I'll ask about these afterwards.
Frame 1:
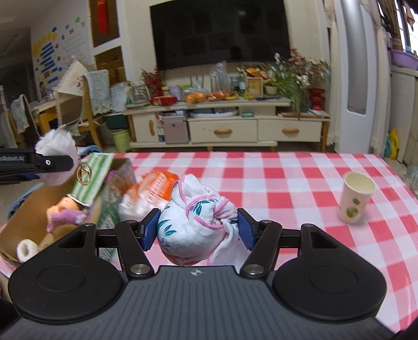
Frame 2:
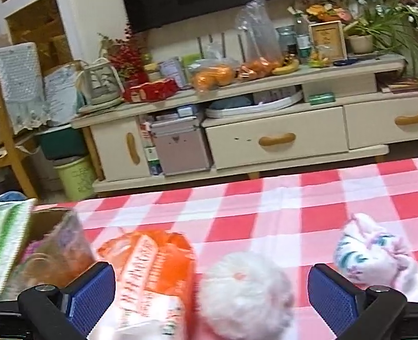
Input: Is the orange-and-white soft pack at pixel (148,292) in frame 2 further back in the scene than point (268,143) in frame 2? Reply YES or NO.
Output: NO
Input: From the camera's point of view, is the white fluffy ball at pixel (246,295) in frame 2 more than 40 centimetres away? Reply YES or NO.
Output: NO
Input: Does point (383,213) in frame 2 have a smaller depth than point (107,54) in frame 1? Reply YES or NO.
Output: YES
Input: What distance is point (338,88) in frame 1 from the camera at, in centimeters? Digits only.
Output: 104.5
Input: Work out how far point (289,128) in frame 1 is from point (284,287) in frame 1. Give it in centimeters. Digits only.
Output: 146.6
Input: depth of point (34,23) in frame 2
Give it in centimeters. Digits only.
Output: 180.9
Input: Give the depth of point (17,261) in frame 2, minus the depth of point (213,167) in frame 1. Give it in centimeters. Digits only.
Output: -25.3
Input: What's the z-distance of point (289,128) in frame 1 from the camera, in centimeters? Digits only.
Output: 131.3
